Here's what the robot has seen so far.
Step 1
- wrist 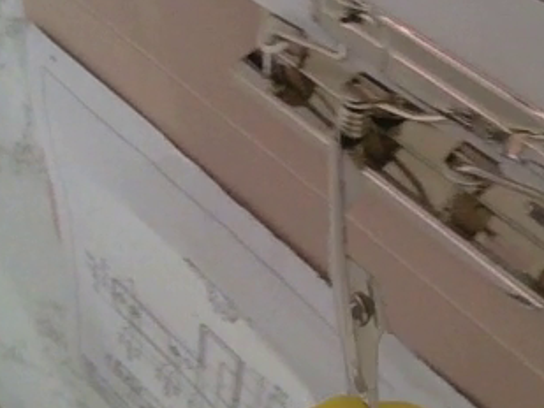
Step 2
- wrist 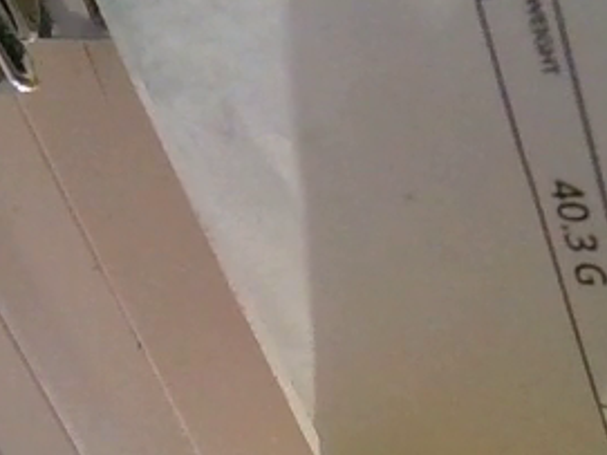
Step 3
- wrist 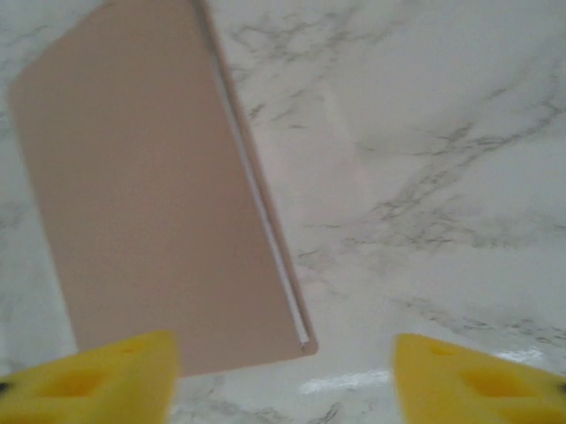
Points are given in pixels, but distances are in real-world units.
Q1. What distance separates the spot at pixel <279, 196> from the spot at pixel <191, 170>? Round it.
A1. 8 cm

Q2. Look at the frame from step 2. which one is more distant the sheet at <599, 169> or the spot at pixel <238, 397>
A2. The spot at pixel <238, 397>

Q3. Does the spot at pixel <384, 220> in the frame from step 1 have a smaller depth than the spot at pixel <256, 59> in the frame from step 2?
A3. No

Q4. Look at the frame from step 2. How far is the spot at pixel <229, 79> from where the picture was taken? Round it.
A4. 7 cm

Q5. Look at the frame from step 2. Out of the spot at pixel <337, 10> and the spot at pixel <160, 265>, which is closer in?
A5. The spot at pixel <337, 10>

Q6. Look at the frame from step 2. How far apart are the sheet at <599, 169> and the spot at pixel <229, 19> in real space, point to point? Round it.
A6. 3 cm

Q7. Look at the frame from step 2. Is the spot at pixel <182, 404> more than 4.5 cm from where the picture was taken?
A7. Yes

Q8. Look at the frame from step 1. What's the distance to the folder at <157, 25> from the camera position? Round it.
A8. 18 cm

